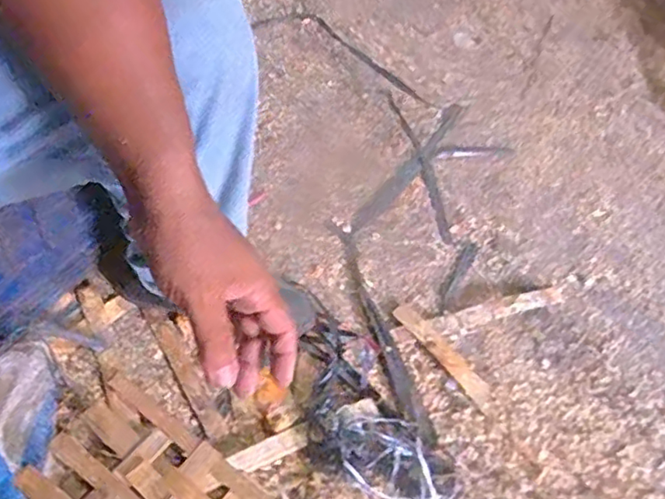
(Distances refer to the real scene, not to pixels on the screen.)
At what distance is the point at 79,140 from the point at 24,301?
1.195 feet

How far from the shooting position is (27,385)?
2.345 feet

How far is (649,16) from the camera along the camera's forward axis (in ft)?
4.408

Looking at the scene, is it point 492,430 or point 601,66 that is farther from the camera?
point 601,66

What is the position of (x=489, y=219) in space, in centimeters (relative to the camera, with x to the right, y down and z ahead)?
(26.8, -5.3, 105.8)

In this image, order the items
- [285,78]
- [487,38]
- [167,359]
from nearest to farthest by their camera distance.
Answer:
[167,359] < [285,78] < [487,38]

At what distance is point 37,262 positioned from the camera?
70.9 centimetres

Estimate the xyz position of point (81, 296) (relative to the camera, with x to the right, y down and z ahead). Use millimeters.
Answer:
(-355, 67, 819)

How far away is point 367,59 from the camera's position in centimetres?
121.9

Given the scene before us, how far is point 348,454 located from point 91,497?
305mm

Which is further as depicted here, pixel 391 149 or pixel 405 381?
pixel 391 149

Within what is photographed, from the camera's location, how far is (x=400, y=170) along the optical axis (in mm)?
1088

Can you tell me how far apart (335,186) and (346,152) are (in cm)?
8.6

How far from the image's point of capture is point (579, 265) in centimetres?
102.5

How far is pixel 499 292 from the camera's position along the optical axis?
96.8 cm

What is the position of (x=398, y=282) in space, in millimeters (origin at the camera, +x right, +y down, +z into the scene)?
(102, 51, 963)

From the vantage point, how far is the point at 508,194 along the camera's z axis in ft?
3.599

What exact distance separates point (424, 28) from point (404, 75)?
0.652 ft

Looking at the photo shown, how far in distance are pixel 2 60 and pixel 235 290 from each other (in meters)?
0.239

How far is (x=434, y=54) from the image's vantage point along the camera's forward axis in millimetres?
1291

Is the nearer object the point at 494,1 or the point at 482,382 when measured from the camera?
the point at 482,382

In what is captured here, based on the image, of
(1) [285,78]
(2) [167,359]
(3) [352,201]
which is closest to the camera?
(2) [167,359]

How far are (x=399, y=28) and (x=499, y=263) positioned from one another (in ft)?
2.004
